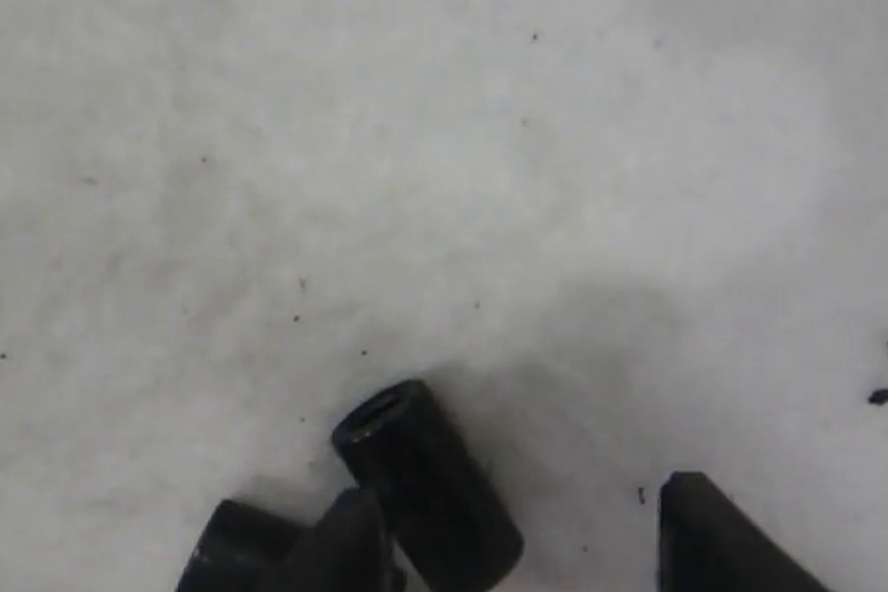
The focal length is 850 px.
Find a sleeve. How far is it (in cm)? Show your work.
Position in the image: (430, 490)
Edge pixels: (369, 398), (493, 585)
Apparent size = sqrt((493 - 369)**2 + (585 - 398)**2) = 224 px
True size ~ 3.7 cm
Depth = focal length * true size / apparent size = 850 * 3.7 / 224 = 14.0 cm
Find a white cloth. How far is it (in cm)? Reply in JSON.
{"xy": [480, 111], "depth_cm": 13.6}
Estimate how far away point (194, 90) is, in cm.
13.2
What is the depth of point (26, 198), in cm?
13.3
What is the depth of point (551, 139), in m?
0.138
